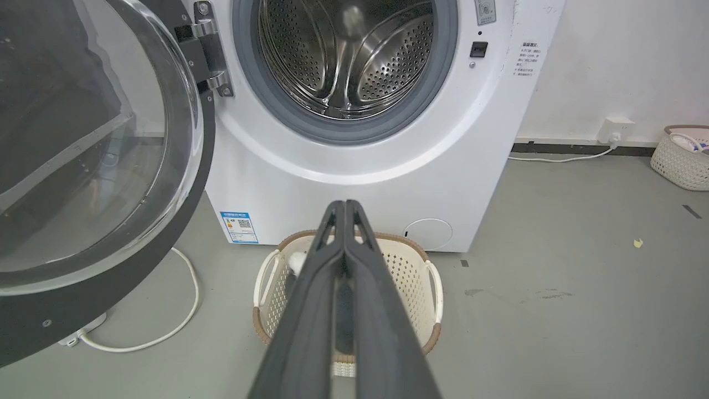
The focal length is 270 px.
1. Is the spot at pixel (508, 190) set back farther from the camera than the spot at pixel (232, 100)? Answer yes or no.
Yes
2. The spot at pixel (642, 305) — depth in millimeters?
Approximately 578 millimeters.
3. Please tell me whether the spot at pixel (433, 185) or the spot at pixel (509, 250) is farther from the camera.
The farther one is the spot at pixel (509, 250).
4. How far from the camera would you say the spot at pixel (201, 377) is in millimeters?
I'd say 489 millimeters.
